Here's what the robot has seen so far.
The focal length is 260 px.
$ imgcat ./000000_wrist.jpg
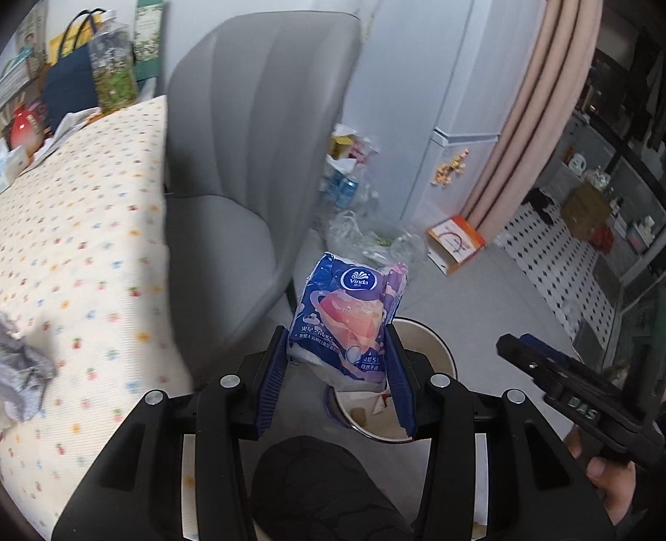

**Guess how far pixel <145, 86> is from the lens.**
42.0 cm.

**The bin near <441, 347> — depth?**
Roughly 47.6 cm from the viewpoint.

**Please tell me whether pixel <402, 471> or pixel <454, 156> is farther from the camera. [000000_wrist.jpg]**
Pixel <454, 156> is more distant.

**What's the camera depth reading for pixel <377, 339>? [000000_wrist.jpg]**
Roughly 11.9 cm from the viewpoint.

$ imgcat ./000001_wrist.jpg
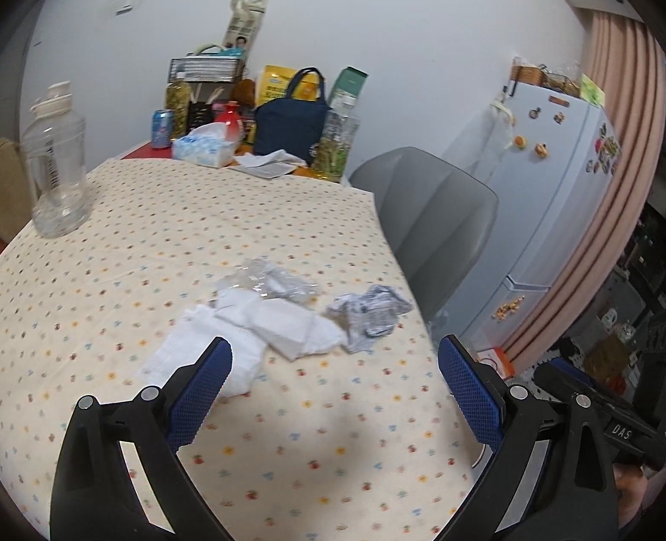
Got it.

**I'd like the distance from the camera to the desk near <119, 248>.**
26.3 cm or so.

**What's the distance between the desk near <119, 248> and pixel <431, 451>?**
The distance is about 42.9 cm.

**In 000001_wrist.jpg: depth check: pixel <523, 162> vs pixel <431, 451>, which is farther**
Looks like pixel <523, 162>.

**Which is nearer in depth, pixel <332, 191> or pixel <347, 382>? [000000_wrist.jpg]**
It looks like pixel <347, 382> is nearer.

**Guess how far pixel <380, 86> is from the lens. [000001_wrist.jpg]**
85.8 cm or so.

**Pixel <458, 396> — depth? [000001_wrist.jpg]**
It's about 8.7 cm away.

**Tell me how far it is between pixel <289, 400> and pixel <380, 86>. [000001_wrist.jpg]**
Estimated: 109.8 cm.

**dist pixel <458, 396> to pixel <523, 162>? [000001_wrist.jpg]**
About 118.3 cm, straight-line.

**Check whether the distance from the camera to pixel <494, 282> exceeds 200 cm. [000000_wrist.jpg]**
No.

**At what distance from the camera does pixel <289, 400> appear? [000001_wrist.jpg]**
Somewhere near 20.3 cm.

